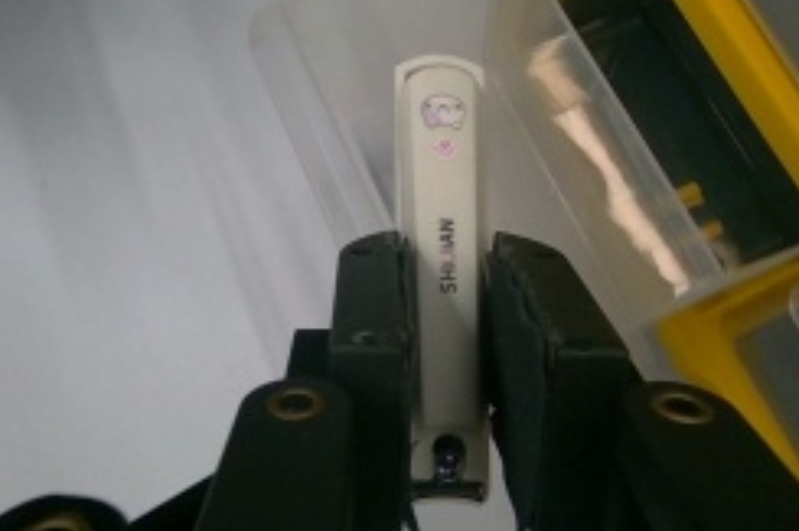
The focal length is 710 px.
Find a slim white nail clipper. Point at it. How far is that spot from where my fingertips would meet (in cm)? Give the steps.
Where the fingertips would meet: at (429, 279), depth ≈ 11.2 cm
Slim white nail clipper: at (438, 83), depth ≈ 9.4 cm
Forward = object depth - fingertip depth = 9.4 - 11.2 = -1.8 cm
Right of the fingertips ≈ 0.0 cm
Down from the fingertips ≈ -2.7 cm
Total distance = √(forward² + right² + down²) = √((-1.8)² + 0.0² + (-2.7)²) = 3.2 cm
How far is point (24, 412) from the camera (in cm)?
26.3
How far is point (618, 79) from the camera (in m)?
0.272
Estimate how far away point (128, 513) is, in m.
0.250
